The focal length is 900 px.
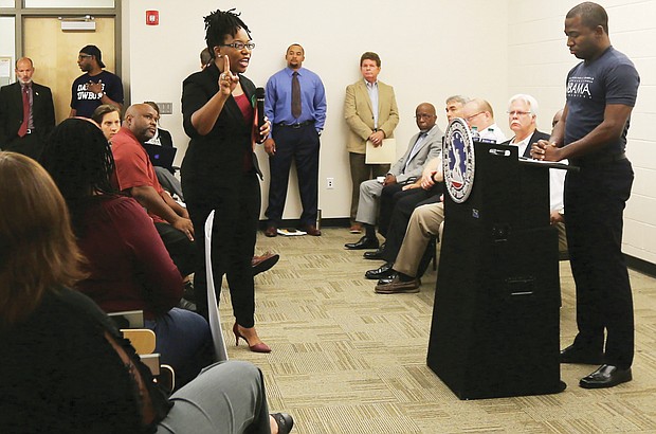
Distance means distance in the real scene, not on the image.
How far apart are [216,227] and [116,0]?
229 inches

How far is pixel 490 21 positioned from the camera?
8.98 m

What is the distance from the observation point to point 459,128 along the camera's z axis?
12.5ft

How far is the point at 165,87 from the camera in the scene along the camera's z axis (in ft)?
27.7

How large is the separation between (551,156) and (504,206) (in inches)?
15.1

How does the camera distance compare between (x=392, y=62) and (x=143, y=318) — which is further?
(x=392, y=62)

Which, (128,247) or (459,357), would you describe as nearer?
(128,247)

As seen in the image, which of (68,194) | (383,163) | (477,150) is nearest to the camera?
(68,194)

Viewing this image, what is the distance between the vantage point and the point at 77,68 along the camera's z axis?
9.23 m

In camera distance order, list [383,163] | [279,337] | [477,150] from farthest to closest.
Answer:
[383,163], [279,337], [477,150]

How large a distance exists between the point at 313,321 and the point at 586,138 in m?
2.02

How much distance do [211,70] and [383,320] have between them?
189cm

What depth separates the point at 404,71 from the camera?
8859 mm

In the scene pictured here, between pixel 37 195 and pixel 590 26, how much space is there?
2833mm

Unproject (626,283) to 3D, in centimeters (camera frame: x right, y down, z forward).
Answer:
(131, 29, 394)

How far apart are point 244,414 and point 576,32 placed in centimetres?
250

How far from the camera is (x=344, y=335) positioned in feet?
16.0

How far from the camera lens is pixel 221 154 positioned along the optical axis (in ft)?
13.3

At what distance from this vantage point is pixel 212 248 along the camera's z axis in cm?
412

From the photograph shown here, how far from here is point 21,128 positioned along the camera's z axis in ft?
28.9

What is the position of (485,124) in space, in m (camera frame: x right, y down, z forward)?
(1.03, -0.61, 5.89)

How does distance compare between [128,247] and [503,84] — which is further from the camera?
[503,84]

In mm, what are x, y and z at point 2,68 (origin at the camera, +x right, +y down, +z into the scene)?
(-3344, -1528, 9242)
